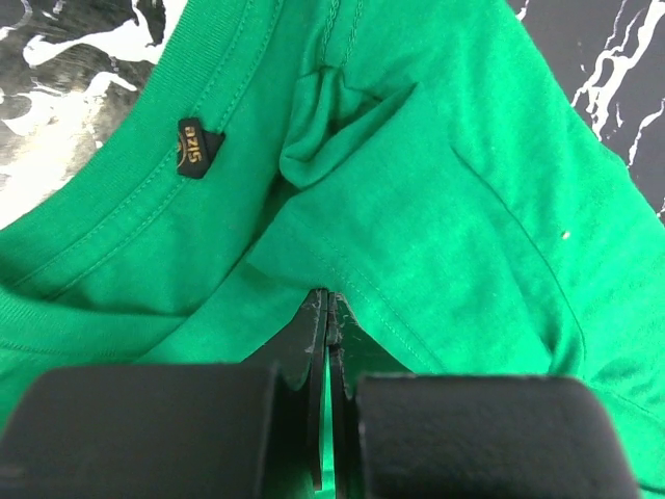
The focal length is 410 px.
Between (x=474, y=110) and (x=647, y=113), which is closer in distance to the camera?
(x=474, y=110)

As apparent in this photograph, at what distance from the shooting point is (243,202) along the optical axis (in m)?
0.139

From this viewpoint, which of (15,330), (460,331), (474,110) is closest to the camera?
(15,330)

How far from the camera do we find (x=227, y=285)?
0.145 m

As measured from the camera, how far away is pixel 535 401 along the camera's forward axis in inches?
1.31

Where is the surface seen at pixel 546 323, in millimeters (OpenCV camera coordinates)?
(106, 35, 201)

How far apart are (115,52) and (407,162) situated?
0.101m

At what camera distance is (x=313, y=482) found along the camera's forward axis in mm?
80

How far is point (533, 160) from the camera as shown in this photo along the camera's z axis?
173 millimetres

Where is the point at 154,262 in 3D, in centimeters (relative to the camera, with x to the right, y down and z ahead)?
(-6.0, 0.3, 13.5)

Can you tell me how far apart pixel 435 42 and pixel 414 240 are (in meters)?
0.073

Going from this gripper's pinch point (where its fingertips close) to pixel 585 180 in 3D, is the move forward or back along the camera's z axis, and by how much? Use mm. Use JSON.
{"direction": "forward", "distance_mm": 36}

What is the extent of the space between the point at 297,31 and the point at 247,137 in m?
0.038

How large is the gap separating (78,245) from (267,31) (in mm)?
90

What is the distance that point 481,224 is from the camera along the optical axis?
0.172 m

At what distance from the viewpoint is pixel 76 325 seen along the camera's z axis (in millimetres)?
128

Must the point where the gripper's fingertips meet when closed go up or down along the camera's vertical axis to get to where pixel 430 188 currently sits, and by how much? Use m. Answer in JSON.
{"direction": "up", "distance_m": 0.044}

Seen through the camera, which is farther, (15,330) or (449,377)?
(15,330)

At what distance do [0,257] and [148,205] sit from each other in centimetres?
4.4

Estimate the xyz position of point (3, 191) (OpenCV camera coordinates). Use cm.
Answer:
(-9.8, -1.8, 11.9)

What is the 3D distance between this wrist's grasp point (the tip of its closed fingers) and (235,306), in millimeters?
34

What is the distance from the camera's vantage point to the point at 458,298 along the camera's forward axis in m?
0.176

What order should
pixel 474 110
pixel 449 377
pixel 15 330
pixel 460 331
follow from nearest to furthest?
pixel 449 377
pixel 15 330
pixel 474 110
pixel 460 331

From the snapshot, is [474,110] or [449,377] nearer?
[449,377]

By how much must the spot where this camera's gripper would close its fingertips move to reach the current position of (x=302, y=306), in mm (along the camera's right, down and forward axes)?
(-8, -3, -22)

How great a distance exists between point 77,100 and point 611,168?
0.217 metres

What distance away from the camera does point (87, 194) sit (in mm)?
124
